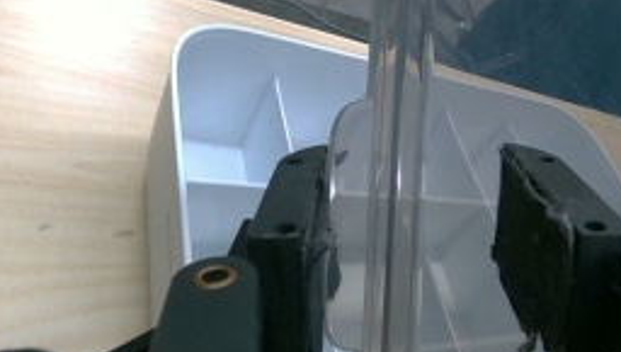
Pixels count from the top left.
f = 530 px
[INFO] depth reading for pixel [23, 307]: 22.8 cm
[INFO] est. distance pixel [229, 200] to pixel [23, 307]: 9.0 cm
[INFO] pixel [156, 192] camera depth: 25.0 cm
